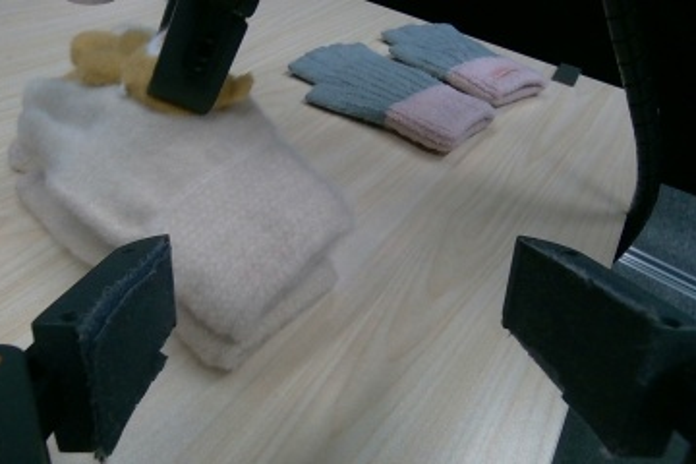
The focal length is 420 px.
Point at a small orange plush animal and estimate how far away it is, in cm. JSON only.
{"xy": [115, 58], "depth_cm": 17.8}
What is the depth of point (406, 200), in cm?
25.1
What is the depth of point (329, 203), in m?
0.17
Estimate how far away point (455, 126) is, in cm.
28.1
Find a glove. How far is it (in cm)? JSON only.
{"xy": [370, 89], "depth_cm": 32.1}
